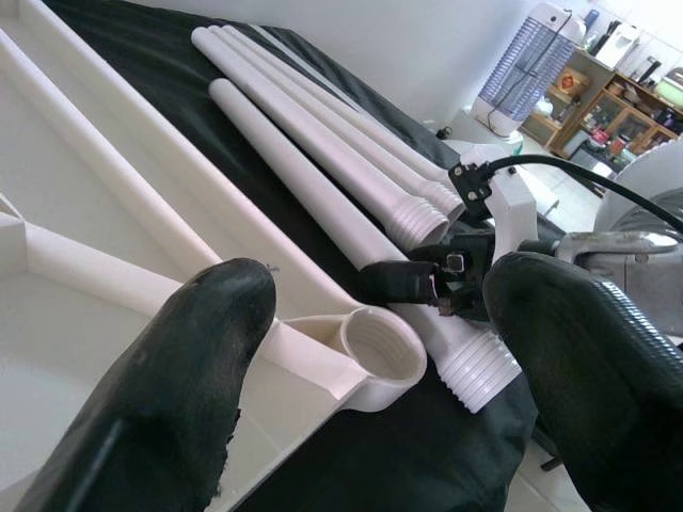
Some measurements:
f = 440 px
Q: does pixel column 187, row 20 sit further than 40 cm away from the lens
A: Yes.
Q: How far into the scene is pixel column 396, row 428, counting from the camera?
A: 24.8 cm, roughly.
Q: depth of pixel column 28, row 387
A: Maybe 17.4 cm.
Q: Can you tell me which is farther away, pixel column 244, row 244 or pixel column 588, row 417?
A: I'd go with pixel column 244, row 244.
